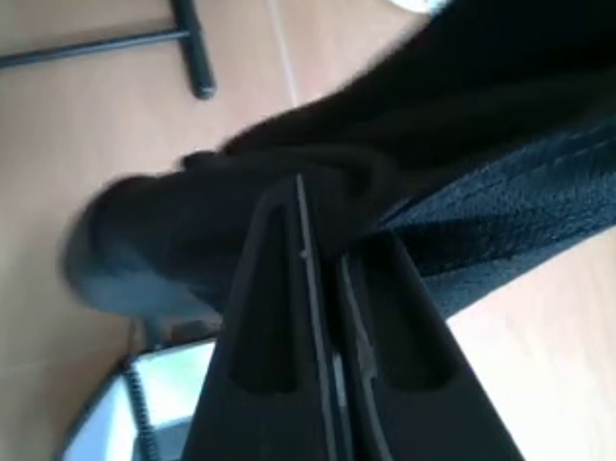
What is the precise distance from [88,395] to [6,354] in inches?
6.16

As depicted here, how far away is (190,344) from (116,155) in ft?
1.360

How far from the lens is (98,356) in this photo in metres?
1.115

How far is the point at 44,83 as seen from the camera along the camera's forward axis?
3.626 ft

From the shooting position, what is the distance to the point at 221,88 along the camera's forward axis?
122.1 centimetres

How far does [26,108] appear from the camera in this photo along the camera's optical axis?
3.584ft

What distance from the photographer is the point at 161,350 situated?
0.899 m

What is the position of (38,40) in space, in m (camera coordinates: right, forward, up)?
(-0.479, 1.105, 0.339)

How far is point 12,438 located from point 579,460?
1192 mm

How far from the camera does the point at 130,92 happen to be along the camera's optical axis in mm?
1159

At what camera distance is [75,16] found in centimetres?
113.0

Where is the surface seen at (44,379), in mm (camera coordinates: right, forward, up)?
(-455, 1079, -257)

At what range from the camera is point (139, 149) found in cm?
116.0

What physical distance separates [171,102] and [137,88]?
6.5 centimetres

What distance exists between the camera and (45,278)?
1090mm

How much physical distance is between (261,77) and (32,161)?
45.7 cm

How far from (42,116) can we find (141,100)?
0.585 feet

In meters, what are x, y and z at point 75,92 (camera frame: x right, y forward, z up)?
(-0.417, 1.124, 0.248)
